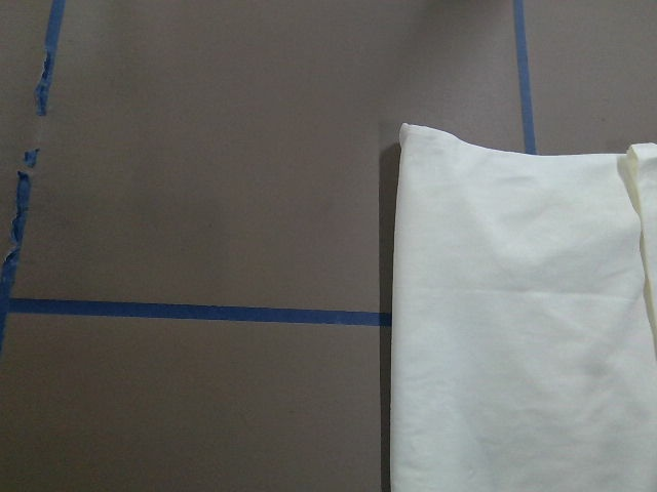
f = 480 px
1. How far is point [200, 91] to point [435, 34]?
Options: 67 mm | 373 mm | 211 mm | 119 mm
211 mm
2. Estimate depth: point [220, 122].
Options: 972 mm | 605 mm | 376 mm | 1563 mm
376 mm
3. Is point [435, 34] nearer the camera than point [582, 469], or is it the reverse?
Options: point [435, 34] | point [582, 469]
point [582, 469]
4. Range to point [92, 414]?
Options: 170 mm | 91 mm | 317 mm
317 mm
